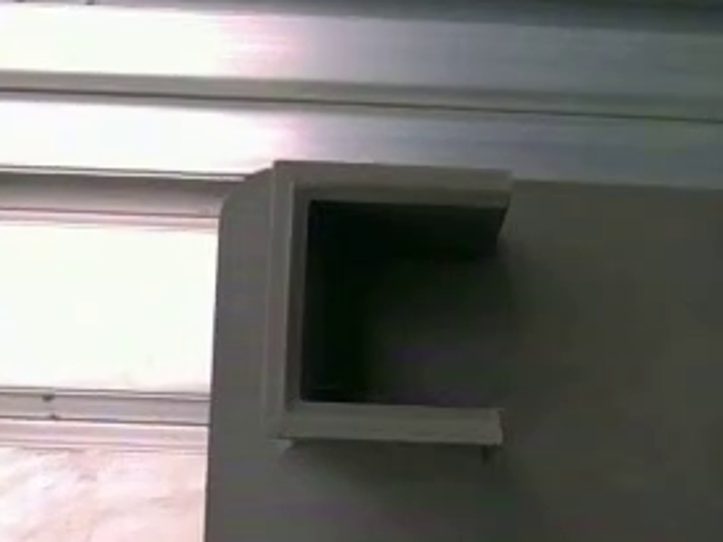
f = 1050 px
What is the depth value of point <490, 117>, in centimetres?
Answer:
19.6 centimetres.
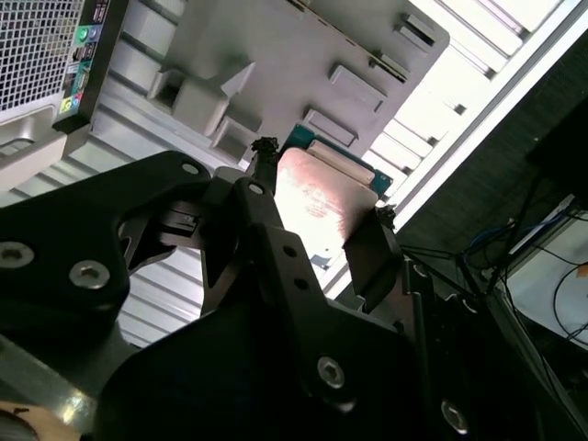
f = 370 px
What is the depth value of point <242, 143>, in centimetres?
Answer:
38.6 centimetres.
